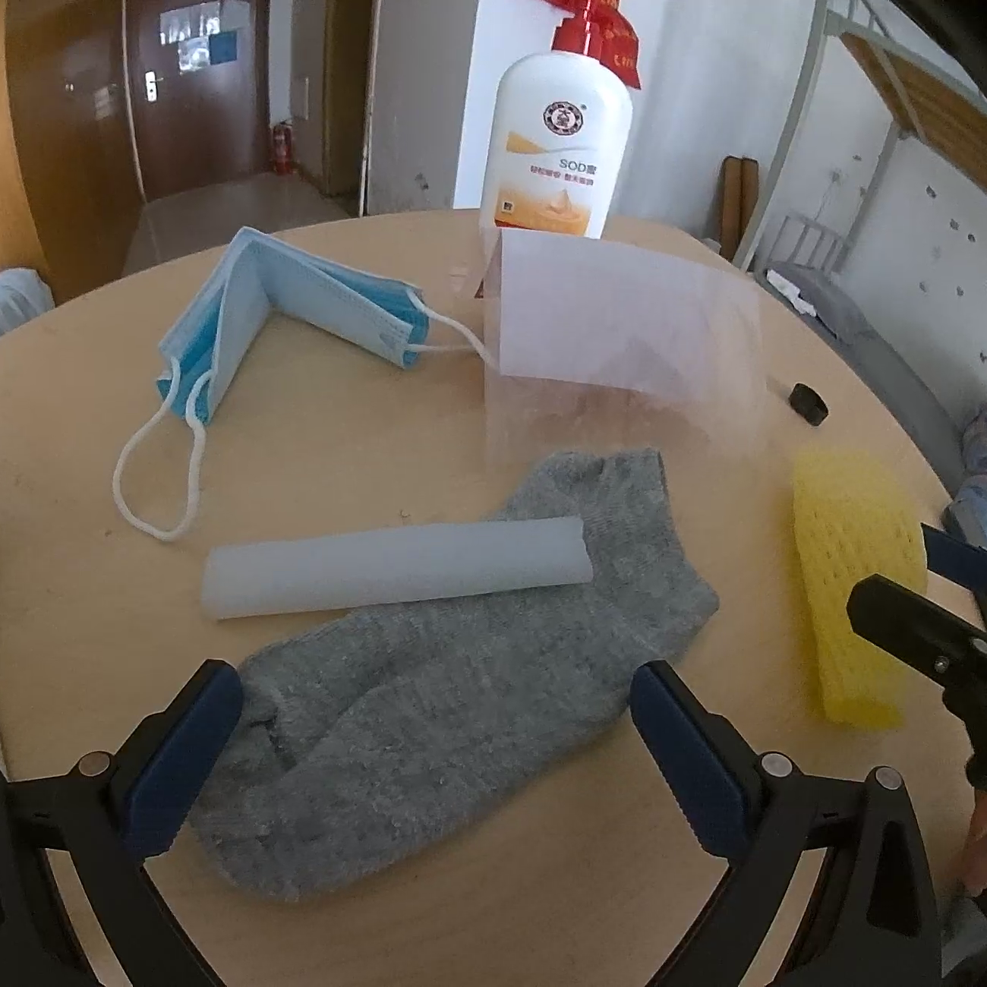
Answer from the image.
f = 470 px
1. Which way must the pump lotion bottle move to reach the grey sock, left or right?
Left
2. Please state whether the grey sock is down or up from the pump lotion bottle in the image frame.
Down
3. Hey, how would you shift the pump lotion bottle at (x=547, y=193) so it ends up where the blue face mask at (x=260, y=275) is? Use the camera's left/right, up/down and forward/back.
14.5 cm left, 8.6 cm down and 4.4 cm back
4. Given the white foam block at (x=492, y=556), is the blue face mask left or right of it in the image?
Left
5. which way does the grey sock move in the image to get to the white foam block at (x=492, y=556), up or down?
Up
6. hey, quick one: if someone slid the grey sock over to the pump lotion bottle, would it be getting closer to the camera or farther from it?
Farther
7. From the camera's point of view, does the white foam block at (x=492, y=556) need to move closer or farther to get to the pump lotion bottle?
Farther
